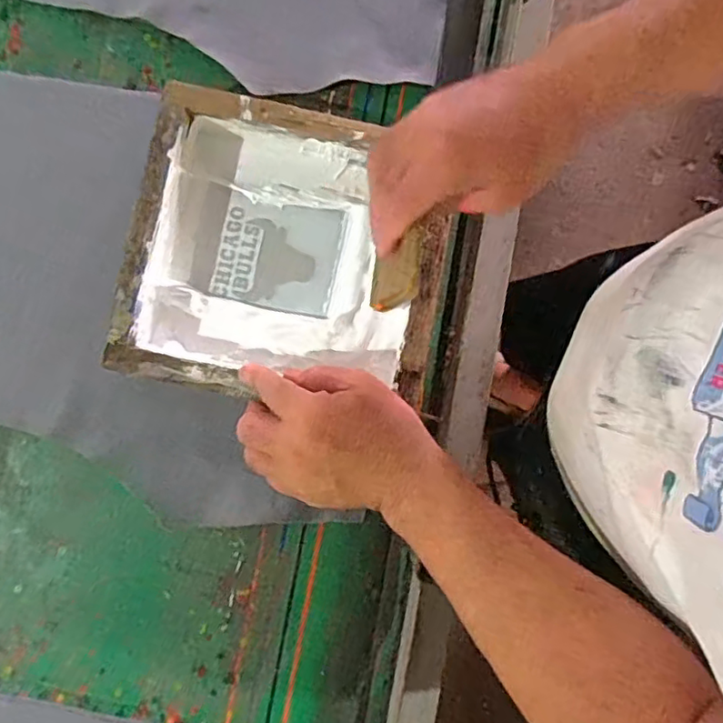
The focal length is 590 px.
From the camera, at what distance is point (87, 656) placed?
19.92 inches

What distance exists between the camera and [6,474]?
1.716 feet

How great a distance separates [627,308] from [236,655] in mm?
411

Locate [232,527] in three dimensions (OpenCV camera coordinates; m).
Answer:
(-0.108, 0.138, 0.502)

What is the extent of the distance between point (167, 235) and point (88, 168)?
0.344 feet

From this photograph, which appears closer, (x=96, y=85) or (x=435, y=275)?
(x=435, y=275)

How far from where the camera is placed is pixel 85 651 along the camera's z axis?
1.660 ft

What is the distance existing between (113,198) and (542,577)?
46.1 cm

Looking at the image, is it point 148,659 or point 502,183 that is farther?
point 148,659

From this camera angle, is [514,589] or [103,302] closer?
[514,589]

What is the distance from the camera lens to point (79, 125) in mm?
531

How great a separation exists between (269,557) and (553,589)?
0.784 feet

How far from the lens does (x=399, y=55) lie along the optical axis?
21.03 inches

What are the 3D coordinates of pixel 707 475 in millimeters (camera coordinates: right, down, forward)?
(165, 54, 280)

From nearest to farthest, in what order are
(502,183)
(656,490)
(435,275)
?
(656,490), (502,183), (435,275)

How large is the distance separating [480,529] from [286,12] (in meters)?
0.483

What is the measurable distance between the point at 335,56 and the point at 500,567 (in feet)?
1.487

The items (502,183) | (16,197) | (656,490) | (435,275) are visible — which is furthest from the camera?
(16,197)

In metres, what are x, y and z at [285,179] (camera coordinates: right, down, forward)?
(-0.069, -0.164, 0.529)

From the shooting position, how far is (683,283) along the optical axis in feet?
1.127

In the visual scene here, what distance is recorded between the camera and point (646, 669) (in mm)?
346

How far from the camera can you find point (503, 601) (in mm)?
373

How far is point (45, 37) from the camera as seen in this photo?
1.800 feet
